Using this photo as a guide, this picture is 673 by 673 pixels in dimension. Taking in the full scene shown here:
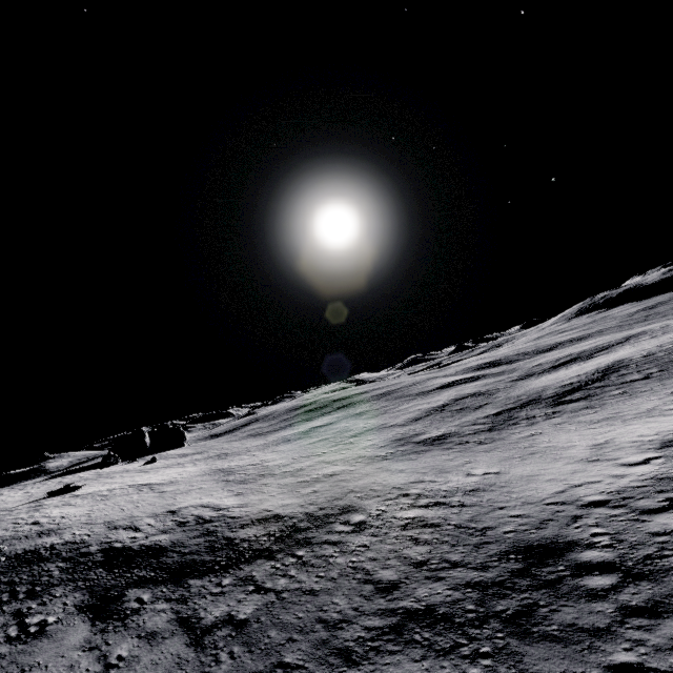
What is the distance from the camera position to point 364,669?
36.3 feet

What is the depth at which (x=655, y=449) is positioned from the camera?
18891 millimetres

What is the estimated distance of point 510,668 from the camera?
9602 millimetres

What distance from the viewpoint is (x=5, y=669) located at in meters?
14.7

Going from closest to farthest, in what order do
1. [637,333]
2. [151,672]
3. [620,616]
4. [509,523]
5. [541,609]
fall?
1. [620,616]
2. [541,609]
3. [151,672]
4. [509,523]
5. [637,333]

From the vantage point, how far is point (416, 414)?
164 feet

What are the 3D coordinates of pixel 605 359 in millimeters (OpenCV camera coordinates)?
(36529, 3074, 45750)

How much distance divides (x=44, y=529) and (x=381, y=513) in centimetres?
2812

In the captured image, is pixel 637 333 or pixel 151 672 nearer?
pixel 151 672

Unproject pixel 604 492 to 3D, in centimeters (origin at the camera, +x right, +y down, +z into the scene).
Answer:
(1296, 756, 1630)

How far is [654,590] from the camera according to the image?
10398 mm

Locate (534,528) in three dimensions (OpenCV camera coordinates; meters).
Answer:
(9.02, 8.73, 15.30)

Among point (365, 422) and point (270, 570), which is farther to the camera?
point (365, 422)

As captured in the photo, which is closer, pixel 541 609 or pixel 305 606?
pixel 541 609

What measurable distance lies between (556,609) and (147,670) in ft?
51.0

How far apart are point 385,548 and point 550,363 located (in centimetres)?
5535

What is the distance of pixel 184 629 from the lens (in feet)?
50.3

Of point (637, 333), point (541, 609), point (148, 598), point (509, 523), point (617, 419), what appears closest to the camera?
point (541, 609)

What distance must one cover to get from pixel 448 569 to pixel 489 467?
11078mm

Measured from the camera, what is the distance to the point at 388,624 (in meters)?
12.6

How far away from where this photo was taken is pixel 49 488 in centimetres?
4894

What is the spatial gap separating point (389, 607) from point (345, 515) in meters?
9.21

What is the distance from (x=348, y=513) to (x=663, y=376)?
101ft
